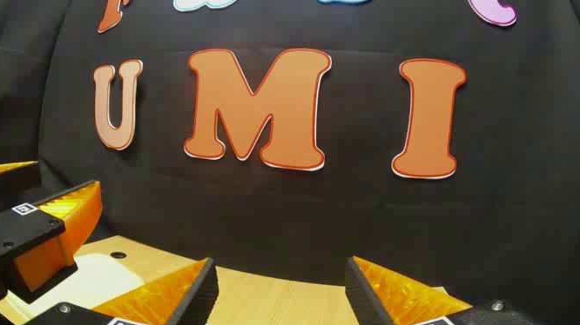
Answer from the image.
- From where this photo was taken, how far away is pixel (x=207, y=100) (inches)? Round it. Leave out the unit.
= 26
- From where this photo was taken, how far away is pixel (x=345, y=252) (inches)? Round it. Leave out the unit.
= 27
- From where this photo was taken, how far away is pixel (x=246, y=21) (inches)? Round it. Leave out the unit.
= 25
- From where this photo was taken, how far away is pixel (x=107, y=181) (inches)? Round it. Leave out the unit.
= 32
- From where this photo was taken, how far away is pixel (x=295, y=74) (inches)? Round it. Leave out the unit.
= 24
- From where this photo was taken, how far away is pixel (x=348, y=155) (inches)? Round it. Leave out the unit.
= 25
